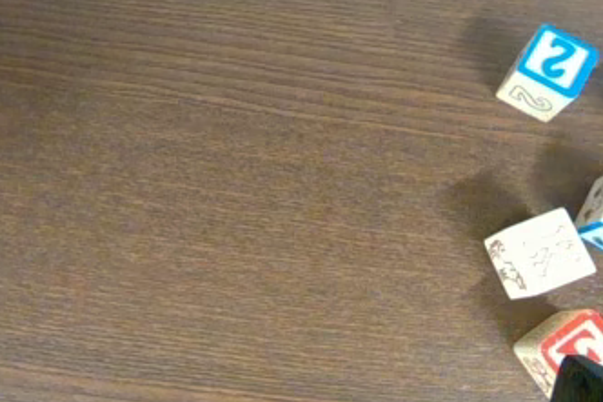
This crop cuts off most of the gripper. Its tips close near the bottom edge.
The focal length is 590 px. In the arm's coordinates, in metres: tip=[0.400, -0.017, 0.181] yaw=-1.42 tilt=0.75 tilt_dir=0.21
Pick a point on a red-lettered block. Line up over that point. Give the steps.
Red-lettered block: at (574, 333)
Where the gripper would land: (287, 372)
Error right in the image ≈ 0.121 m
Error up in the image ≈ 0.016 m
Image right, in the arm's axes = (cos(yaw), sin(yaw)) = (cos(-1.42), sin(-1.42)) = (0.150, -0.989)
Image up, in the arm's axes = (-sin(yaw), cos(yaw)) = (0.989, 0.150)
Move = error right * image right + error up * image up = 0.121 * (0.150, -0.989) + 0.016 * (0.989, 0.150) = (0.034, -0.117) m
New position = tip + move = (0.400, -0.017) + (0.034, -0.117) = (0.434, -0.134) m
Distance to move = sqrt(0.034^2 + (-0.117)^2) = 0.122 m
Lined up before moving (within 0.02 m)? 0.122 >= 0.02, so no
